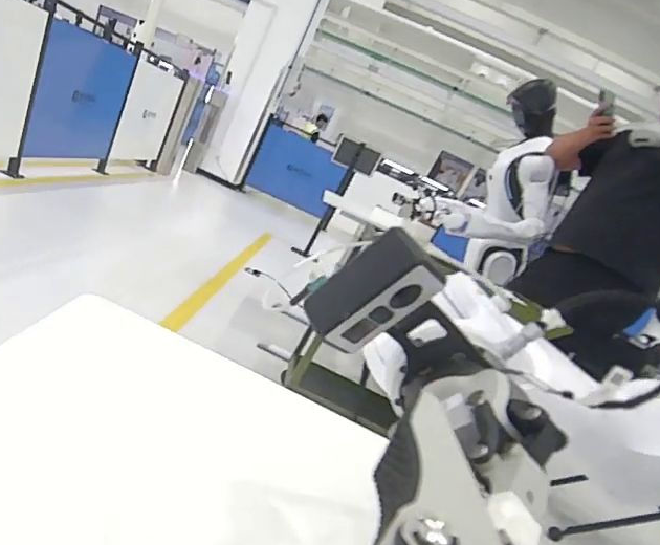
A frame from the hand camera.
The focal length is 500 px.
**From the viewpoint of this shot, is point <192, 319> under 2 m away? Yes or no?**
No

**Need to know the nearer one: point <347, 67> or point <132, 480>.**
Point <132, 480>

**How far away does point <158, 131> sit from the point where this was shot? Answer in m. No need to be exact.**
Around 5.2 m

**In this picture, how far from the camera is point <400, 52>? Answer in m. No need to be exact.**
Around 6.4 m

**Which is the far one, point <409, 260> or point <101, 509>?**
Point <101, 509>

